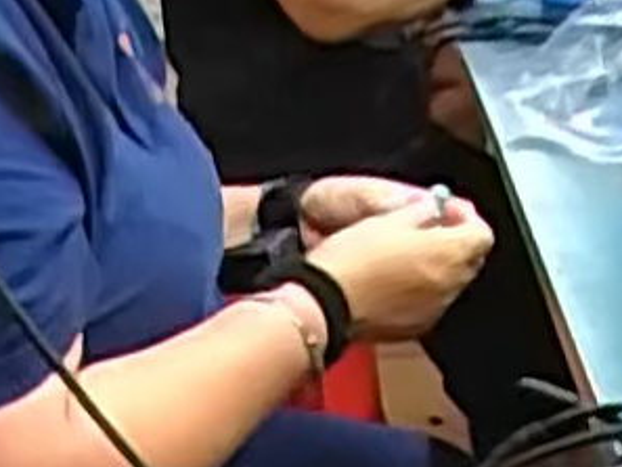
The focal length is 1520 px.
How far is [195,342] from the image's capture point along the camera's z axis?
81.2cm

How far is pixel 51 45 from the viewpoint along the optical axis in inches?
31.27

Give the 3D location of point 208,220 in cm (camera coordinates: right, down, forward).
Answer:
(-6.1, -0.7, 91.6)

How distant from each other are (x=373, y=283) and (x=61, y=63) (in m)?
0.22

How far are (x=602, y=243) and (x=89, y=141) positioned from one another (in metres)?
0.44

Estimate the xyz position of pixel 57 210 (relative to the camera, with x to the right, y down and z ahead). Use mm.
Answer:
(-122, -11, 740)

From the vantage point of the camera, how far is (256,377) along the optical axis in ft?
2.69

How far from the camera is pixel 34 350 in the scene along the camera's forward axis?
0.71m

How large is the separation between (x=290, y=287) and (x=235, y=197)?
302 mm

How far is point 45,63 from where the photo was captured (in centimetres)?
75.7

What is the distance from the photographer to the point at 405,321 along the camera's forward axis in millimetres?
904

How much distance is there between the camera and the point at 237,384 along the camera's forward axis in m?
0.81

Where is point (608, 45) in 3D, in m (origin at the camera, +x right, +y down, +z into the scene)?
(0.235, -0.149, 1.195)

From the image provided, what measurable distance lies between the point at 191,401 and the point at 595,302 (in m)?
0.43

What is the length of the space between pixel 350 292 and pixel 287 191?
0.18 m

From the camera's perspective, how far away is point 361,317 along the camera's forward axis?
0.90 m

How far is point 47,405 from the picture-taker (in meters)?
0.71
